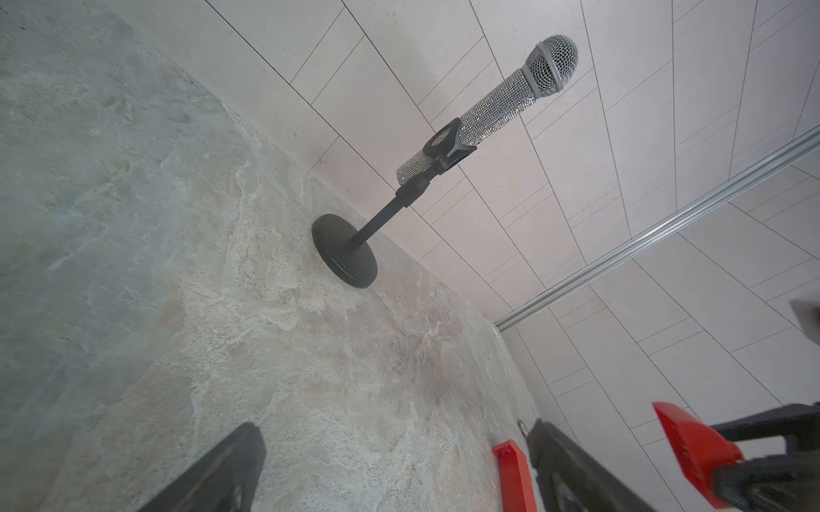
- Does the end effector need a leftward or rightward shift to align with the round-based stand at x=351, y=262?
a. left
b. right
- a
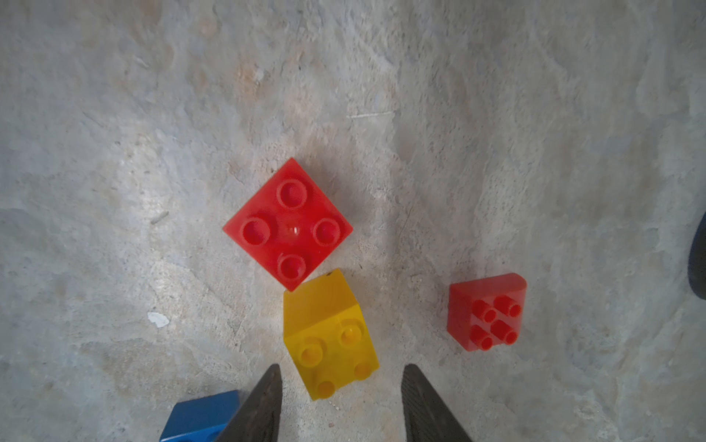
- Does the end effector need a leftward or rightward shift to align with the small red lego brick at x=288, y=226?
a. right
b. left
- b
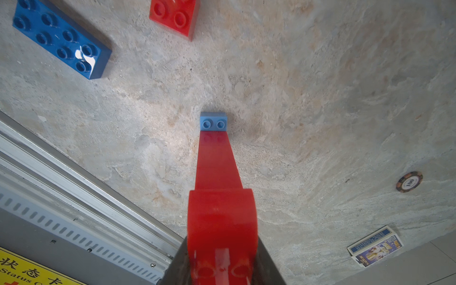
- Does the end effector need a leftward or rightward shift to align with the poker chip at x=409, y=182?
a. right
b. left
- a
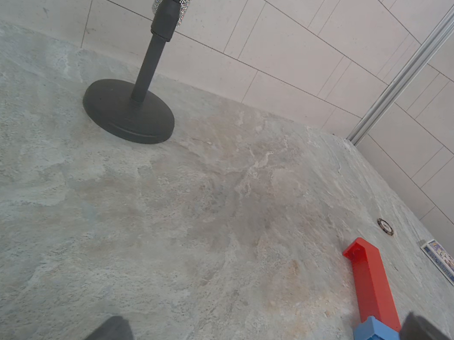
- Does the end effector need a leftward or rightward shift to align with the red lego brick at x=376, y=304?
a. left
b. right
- b
